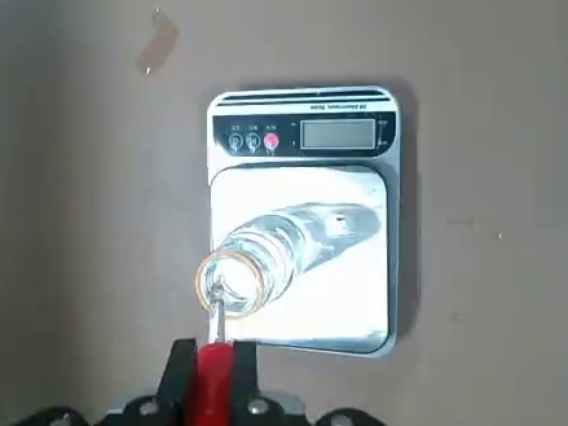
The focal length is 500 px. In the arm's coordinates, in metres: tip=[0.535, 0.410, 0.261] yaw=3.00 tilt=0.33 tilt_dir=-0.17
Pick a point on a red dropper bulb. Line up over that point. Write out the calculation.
Red dropper bulb: at (214, 395)
Where the gripper would land: (333, 232)
Offset right in the image ≈ 0.007 m, ignoring height (the point only appears left of the landing spot because of the viewpoint)
Offset up in the image ≈ 0.002 m
Image right, in the arm's axes = (cos(yaw), sin(yaw)) = (cos(3.00), sin(3.00)) = (-0.990, 0.141)
Image up, in the arm's axes = (-sin(yaw), cos(yaw)) = (-0.141, -0.990)
Move = offset right · image right + offset up · image up = 0.007 · (-0.990, 0.141) + 0.002 · (-0.141, -0.990) = (-0.007, -0.001) m
New position = tip + move = (0.535, 0.410) + (-0.007, -0.001) = (0.528, 0.409) m
Distance to move = √((-0.007)² + (-0.001)²) = 0.007 m
Already lined up (within 0.02 m)? 0.007 < 0.02, so yes
